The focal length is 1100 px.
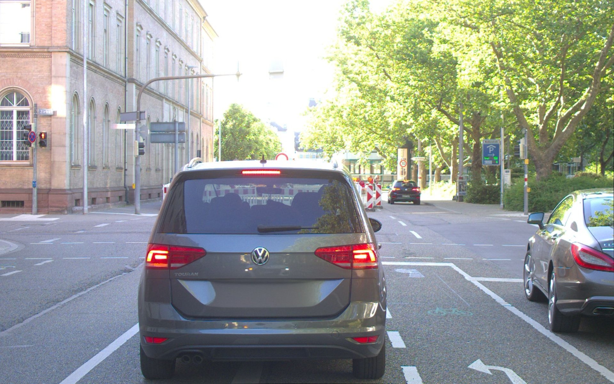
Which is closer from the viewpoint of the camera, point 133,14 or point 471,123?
point 133,14

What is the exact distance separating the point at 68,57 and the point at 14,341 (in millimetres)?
30835

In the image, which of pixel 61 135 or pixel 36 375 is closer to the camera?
pixel 36 375

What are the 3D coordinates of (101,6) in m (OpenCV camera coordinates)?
(-8.40, -7.42, 45.18)

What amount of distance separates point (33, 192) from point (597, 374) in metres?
33.7

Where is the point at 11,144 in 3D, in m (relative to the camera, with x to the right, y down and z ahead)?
(-10.79, -1.58, 40.28)

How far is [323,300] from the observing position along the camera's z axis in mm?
7315

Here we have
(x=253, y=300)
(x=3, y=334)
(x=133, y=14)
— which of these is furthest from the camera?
(x=133, y=14)

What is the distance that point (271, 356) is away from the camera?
727 centimetres

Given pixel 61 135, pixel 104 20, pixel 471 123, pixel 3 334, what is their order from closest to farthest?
pixel 3 334 → pixel 61 135 → pixel 104 20 → pixel 471 123

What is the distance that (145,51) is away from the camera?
173ft

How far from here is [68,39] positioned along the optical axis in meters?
39.8

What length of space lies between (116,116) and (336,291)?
138 ft

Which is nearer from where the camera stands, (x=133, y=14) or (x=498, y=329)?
(x=498, y=329)

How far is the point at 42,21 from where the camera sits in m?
40.0

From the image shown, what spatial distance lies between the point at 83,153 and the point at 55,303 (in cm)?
2979

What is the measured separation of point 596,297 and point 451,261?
9.56 metres

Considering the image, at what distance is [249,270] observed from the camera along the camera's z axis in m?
7.25

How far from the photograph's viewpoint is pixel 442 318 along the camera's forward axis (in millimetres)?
11775

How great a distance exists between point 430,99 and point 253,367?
2208 inches

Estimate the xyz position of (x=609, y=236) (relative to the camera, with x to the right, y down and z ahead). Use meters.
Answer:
(2.77, 0.44, 9.98)

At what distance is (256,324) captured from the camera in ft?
23.9

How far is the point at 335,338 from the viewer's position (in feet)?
23.6
